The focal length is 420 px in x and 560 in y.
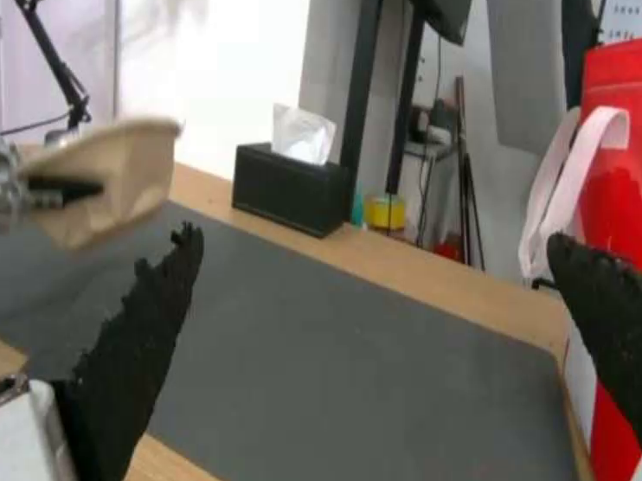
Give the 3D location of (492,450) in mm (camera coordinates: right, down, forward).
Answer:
(164, 151, 392)

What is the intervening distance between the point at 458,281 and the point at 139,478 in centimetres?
56.7

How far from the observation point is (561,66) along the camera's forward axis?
1.517 m

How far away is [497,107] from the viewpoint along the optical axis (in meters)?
1.984

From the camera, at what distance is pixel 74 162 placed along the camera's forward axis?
0.453 m

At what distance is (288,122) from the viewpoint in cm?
83.9

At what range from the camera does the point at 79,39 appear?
1.170m

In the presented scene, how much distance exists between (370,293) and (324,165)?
0.908 ft

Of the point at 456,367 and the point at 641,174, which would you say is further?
the point at 456,367

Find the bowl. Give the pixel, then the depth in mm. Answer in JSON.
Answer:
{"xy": [105, 178], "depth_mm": 470}

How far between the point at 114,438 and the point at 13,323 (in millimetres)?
442

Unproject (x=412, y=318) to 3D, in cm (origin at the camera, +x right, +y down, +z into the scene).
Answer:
(12.7, 8.2, 58.1)

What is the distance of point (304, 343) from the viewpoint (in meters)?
0.488

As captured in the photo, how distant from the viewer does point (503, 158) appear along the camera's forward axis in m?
2.891

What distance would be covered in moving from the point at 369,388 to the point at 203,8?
85.4 cm

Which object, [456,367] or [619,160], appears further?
[456,367]

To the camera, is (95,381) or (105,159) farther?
(105,159)

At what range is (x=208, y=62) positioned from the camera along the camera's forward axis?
3.402ft
